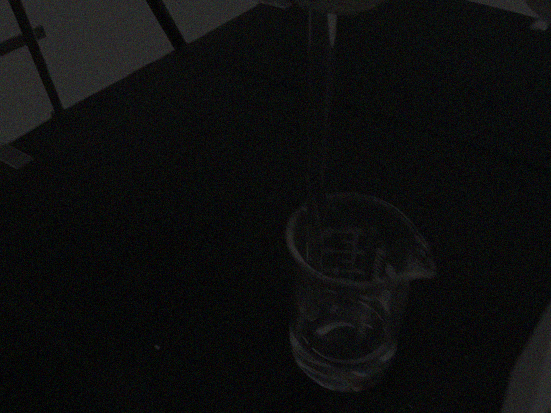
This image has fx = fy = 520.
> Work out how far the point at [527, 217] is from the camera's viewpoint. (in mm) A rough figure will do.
Approximately 418 millimeters.
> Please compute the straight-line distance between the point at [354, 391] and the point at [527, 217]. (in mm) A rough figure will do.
Approximately 211 millimeters.
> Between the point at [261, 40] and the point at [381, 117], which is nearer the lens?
The point at [381, 117].
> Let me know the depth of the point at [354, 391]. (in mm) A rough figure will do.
Approximately 309 millimeters.
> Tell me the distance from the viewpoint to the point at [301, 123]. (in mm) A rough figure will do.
Approximately 518 millimeters.
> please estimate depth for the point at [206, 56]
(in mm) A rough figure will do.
Approximately 622 millimeters.
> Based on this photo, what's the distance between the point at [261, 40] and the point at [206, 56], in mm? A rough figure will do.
Approximately 76 millimeters.
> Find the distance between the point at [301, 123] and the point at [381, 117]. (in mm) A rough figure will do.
Approximately 81 millimeters.
